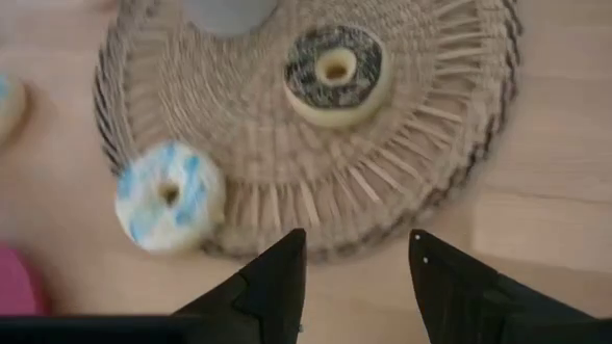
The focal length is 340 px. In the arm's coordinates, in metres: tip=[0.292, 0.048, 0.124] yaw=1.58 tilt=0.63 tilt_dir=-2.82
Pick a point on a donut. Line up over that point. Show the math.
Donut: pixel (338, 61)
Where the gripper would land: (389, 254)
Gap right in the picture ≈ -0.031 m
Gap up in the picture ≈ 0.139 m
Picture right, in the arm's axes = (cos(yaw), sin(yaw)) = (cos(1.58), sin(1.58)) = (-0.009, 1.000)
Picture up, in the arm's axes = (-sin(yaw), cos(yaw)) = (-1.000, -0.009)
Move = gap right × picture right + gap up × picture up = -0.031 × (-0.009, 1.000) + 0.139 × (-1.000, -0.009) = (-0.139, -0.032) m
Target = tip + move = (0.292, 0.048) + (-0.139, -0.032) = (0.153, 0.016) m
Distance to move = √((-0.139)² + (-0.032)²) = 0.143 m
Lined up before moving (within 0.02 m)? 0.143 ≥ 0.02, so no
